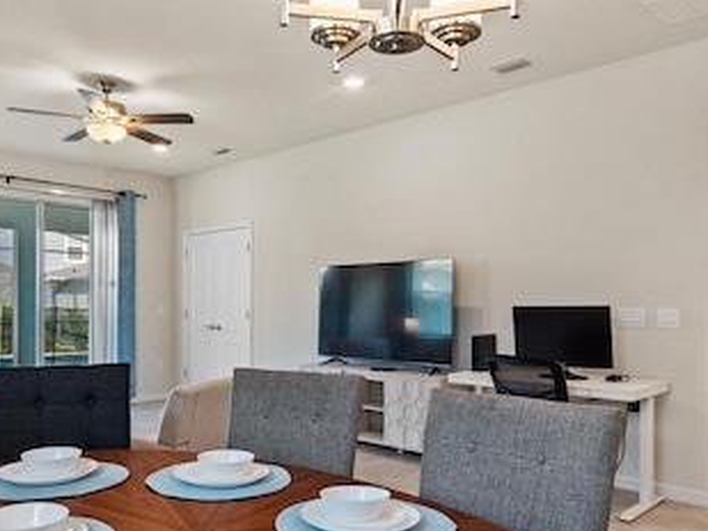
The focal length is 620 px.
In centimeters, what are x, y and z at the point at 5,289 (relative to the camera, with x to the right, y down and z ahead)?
(-368, 26, 620)

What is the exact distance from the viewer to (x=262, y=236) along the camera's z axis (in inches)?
255

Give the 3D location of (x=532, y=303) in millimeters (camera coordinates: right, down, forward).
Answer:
(1249, 285, 4479)

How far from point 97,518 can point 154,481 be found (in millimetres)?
272

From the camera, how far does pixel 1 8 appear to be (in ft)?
10.4

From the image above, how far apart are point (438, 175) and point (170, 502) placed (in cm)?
402

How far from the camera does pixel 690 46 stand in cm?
387

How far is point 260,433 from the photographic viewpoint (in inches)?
82.7

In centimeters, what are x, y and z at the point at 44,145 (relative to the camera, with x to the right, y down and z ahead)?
(-303, -116, 586)

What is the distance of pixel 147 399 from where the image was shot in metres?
7.05

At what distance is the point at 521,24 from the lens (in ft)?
11.7

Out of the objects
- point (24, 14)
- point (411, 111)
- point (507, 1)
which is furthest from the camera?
point (411, 111)

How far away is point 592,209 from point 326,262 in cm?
248

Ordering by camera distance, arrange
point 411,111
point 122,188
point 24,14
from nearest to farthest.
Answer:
point 24,14
point 411,111
point 122,188

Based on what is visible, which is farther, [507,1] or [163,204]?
[163,204]

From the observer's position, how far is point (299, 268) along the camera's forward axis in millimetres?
6112

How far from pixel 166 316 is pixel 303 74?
13.7ft

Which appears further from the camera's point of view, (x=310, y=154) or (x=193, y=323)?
(x=193, y=323)

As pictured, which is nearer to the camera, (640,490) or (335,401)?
(335,401)

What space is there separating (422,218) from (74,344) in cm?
426

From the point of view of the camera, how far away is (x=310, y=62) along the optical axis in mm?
4042

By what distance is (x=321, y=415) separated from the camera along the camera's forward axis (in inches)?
78.9

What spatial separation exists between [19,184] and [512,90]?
4.90m
